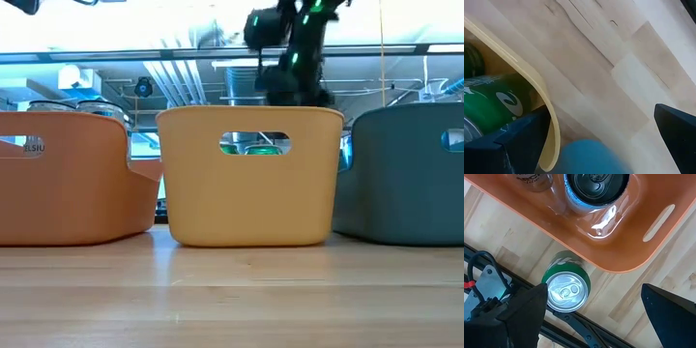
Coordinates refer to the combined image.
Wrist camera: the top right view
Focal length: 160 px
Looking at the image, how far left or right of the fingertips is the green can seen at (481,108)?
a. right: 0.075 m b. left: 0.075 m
b
